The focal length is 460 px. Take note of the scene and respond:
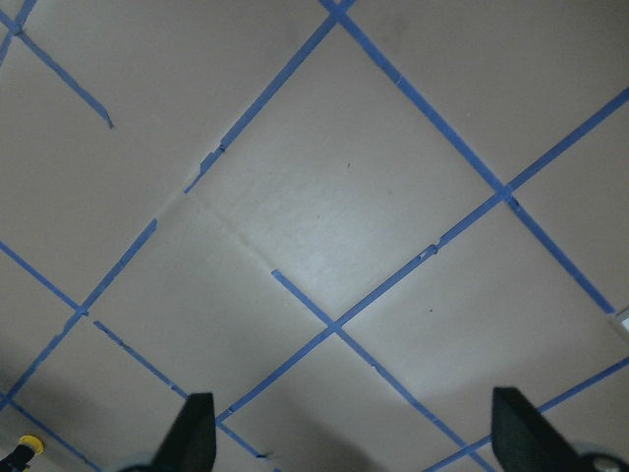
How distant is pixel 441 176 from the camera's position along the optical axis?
46.8 centimetres

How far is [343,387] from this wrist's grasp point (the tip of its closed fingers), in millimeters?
452

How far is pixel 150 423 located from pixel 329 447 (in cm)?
26.4

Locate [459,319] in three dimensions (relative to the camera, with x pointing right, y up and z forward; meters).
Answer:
(0.165, -0.096, 0.527)

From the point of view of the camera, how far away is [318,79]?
44.9cm

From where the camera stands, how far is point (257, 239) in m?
0.527

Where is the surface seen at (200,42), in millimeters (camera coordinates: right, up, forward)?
(-115, 192, 453)

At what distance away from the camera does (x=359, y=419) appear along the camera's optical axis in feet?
1.989

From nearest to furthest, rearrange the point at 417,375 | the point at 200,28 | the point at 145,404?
1. the point at 200,28
2. the point at 417,375
3. the point at 145,404

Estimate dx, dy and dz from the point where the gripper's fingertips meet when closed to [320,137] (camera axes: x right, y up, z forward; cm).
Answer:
(-0.7, 16.0, 31.1)

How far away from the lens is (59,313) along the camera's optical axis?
615 mm

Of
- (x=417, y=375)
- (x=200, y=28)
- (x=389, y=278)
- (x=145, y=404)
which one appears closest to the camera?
(x=200, y=28)

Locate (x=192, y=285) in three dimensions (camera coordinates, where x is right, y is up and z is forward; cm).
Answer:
(-15.4, -6.1, 56.5)

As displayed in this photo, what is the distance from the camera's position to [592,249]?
0.473 metres

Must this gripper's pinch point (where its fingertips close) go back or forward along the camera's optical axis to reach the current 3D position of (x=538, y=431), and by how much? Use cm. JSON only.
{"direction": "back", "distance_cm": 4.3}

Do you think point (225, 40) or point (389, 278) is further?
point (389, 278)

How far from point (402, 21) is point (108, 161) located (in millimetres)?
349

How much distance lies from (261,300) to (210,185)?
0.499ft

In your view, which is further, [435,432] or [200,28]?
[435,432]

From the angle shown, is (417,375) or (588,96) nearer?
(588,96)

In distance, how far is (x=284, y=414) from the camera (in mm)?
623

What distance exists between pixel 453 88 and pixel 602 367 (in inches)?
14.31

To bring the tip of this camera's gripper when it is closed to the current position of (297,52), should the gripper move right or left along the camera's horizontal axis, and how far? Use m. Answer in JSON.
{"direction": "left", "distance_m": 0.030}

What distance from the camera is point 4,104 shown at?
510 millimetres

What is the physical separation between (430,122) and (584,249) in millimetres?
209

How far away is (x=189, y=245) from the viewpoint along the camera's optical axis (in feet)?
1.785

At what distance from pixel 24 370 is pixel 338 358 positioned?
0.468 m
